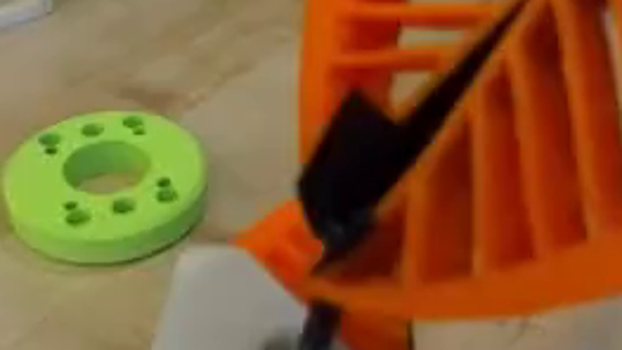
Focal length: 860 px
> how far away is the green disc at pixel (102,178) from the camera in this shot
It's about 0.407m away.
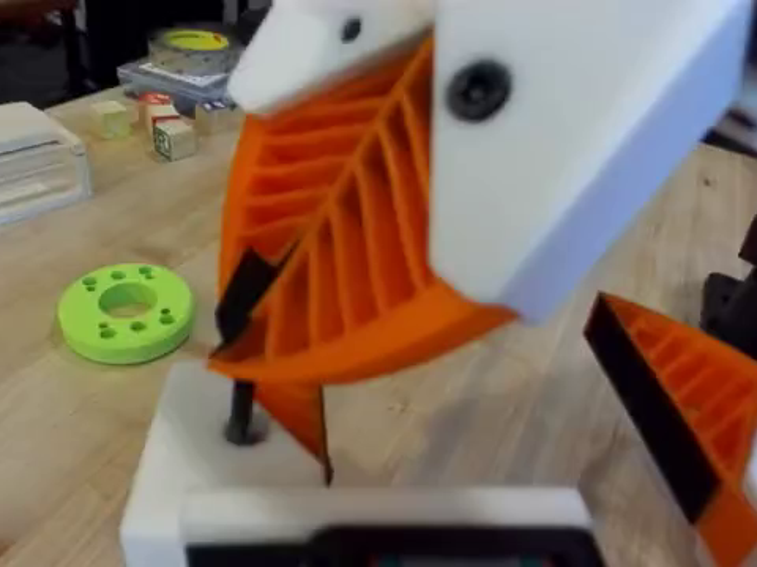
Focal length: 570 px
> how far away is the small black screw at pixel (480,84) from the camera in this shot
It's about 0.106m away.
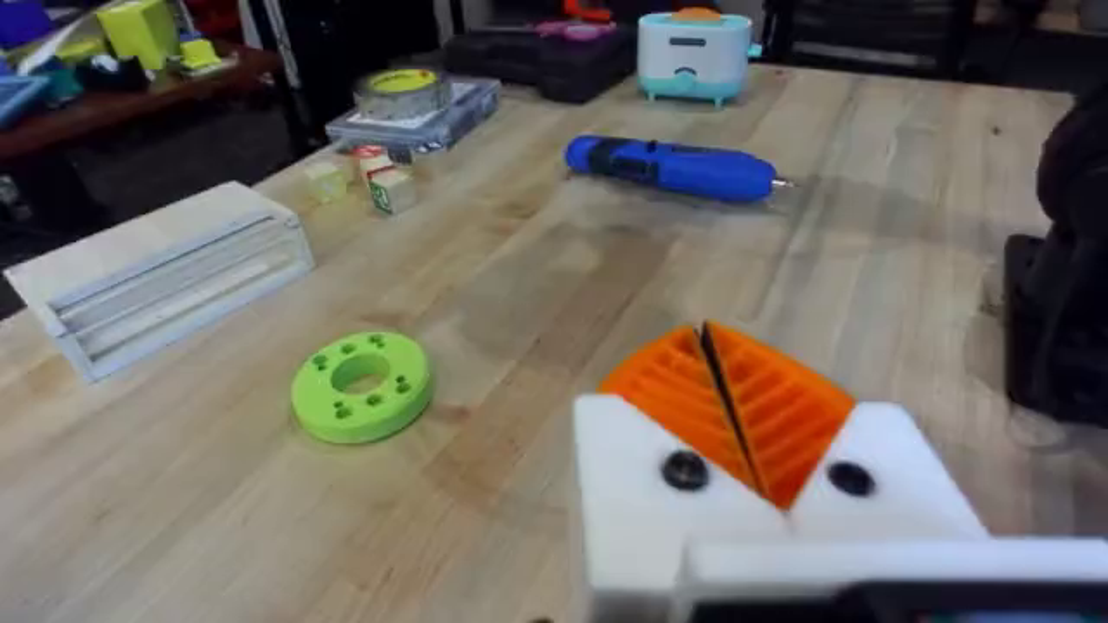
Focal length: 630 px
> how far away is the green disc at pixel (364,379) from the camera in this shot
It's about 0.424m away.
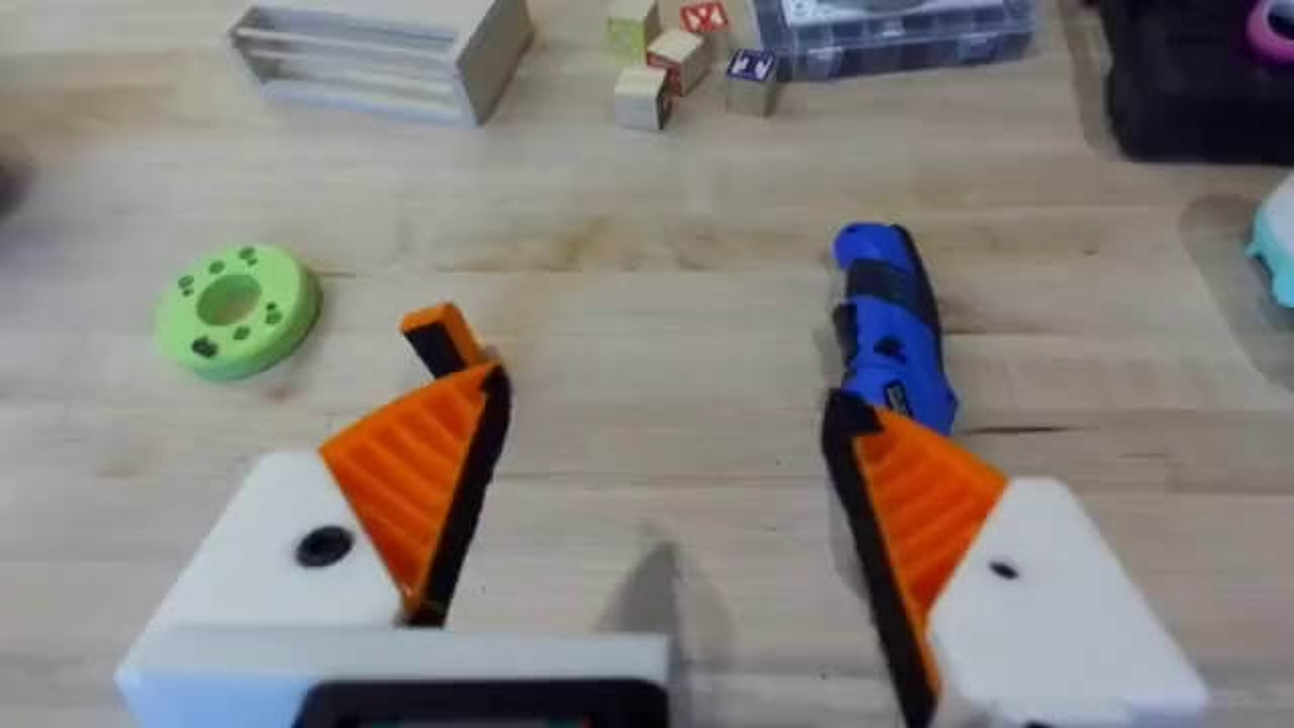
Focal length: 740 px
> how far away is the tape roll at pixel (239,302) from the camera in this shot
It's about 0.452m away.
